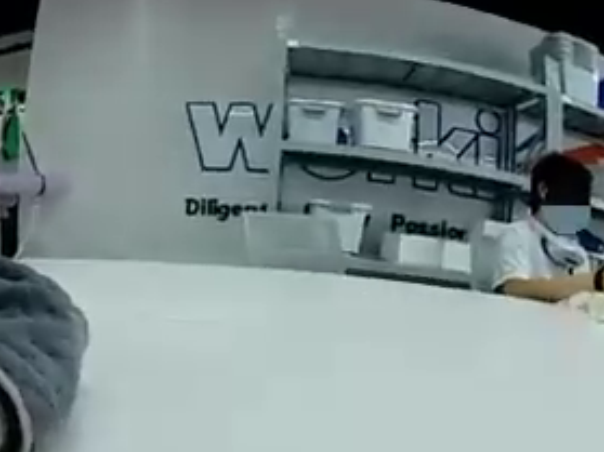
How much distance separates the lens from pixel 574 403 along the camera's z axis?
0.390 metres

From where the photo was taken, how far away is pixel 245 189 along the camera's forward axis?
2855 millimetres

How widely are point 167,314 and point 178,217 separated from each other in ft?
7.594

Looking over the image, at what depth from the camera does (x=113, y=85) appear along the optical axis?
2.716 metres

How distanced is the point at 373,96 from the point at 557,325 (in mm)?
2250

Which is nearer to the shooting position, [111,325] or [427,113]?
[111,325]

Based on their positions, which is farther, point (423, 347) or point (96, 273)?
point (96, 273)

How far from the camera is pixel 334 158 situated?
2.826 m

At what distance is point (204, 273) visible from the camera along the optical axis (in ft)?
3.412

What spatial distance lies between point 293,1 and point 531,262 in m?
2.285

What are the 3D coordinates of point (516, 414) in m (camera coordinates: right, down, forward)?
(0.198, 0.154, 0.352)

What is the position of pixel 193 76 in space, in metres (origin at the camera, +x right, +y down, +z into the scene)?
(-0.657, -1.002, 2.817)

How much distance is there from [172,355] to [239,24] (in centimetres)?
283.9

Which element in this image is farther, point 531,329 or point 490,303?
point 490,303

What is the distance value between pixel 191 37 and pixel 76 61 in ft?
2.529

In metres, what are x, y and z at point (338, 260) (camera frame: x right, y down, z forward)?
(0.145, 0.134, 1.795)

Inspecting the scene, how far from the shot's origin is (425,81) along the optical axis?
8.576ft

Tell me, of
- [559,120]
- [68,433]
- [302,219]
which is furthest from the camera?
[559,120]

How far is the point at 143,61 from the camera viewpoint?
2.753 meters

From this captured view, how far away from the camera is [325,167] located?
2.855 metres

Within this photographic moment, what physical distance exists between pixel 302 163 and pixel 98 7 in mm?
1771

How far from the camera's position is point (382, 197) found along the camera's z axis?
9.429 feet

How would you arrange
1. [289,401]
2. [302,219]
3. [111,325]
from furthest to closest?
[302,219] → [111,325] → [289,401]
